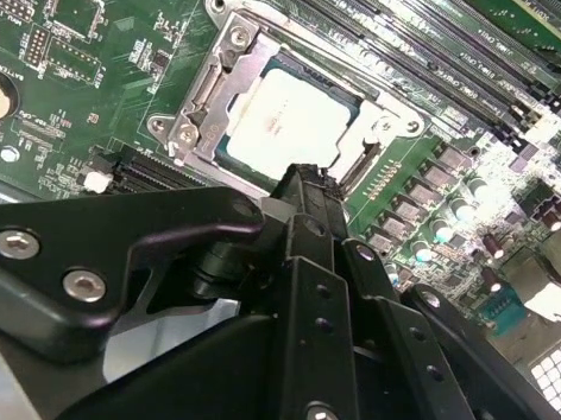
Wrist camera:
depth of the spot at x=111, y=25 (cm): 18.2
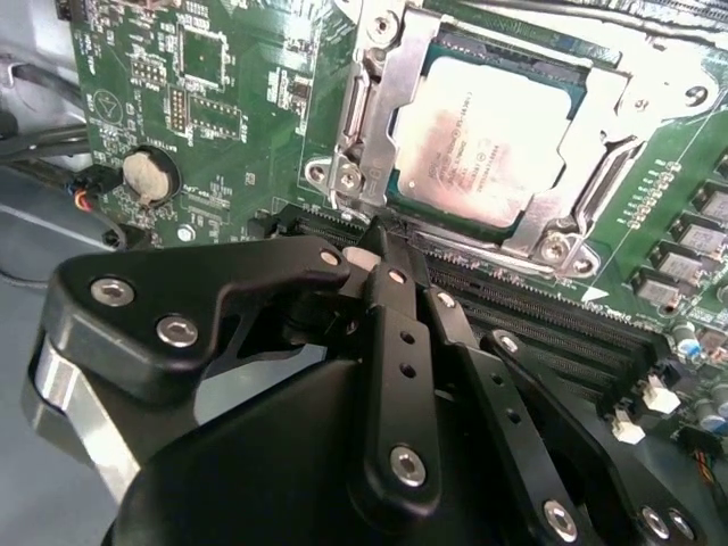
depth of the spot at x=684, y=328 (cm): 14.8
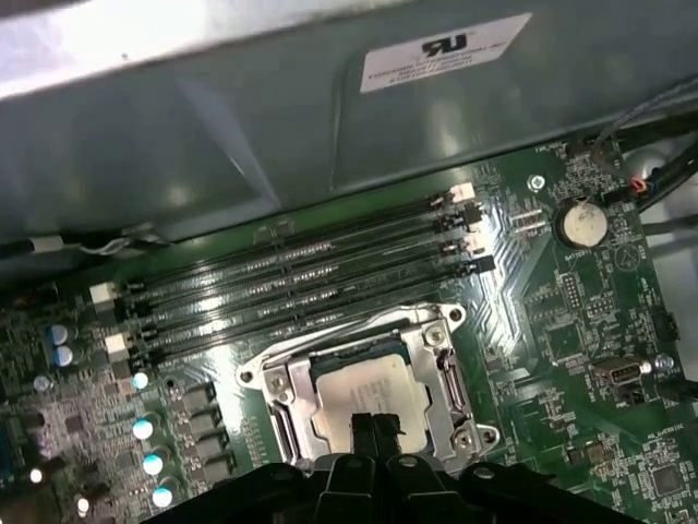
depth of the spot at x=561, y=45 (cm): 9.3
